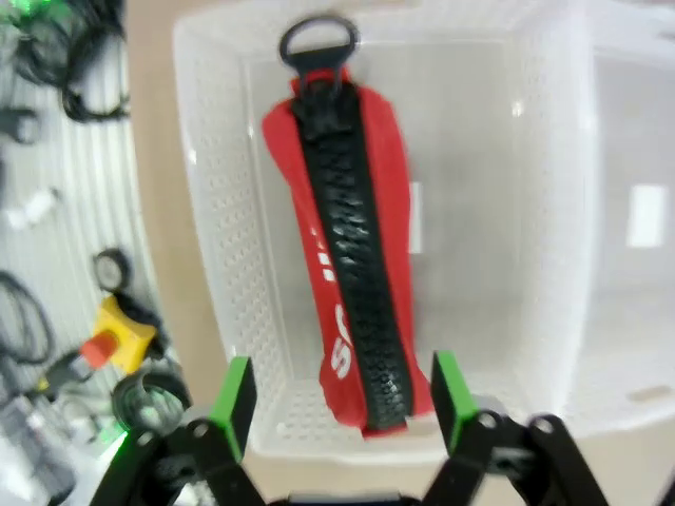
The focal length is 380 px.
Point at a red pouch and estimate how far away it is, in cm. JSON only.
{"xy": [333, 139], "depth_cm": 16.2}
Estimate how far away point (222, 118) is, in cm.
21.6
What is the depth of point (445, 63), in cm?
22.3
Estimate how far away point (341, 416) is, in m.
0.224
